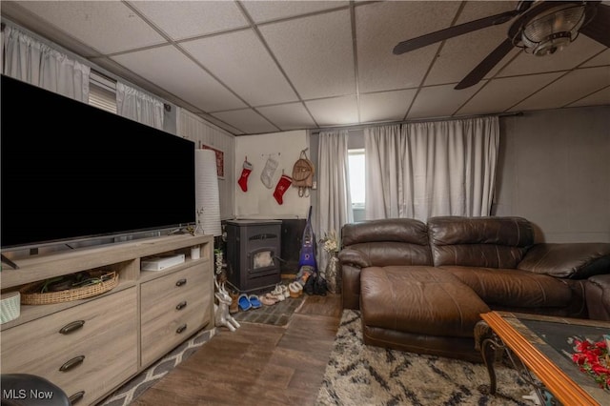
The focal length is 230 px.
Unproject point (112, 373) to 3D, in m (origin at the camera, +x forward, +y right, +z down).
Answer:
(1.29, -1.08, 0.96)

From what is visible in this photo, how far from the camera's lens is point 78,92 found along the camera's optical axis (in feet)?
5.37

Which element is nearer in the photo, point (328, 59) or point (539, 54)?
point (539, 54)

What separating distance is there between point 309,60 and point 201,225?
6.02ft

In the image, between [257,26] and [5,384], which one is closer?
[5,384]

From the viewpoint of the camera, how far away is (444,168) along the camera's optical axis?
2.99 metres

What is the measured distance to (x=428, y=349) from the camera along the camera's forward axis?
1.58m

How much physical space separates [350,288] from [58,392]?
2.08 meters

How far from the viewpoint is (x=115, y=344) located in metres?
1.31

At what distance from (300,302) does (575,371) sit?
2.14 meters

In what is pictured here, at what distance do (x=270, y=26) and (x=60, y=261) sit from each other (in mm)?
1692

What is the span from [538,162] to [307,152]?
114 inches

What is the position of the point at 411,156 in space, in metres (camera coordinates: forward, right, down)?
(3.11, 1.45, -0.63)

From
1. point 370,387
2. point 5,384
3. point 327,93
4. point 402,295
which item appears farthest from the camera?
point 327,93

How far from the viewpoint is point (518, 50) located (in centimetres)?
165

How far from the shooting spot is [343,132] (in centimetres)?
329

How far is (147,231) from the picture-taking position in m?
1.70

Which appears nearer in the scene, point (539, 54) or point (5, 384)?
point (5, 384)

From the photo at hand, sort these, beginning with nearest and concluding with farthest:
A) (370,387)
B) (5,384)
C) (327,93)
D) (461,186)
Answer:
(5,384) < (370,387) < (327,93) < (461,186)

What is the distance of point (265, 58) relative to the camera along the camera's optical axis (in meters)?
1.70

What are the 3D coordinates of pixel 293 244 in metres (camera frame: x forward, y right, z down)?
(3.40, -0.18, 0.62)

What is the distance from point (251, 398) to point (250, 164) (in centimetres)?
290

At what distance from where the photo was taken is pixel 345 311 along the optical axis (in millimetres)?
2342
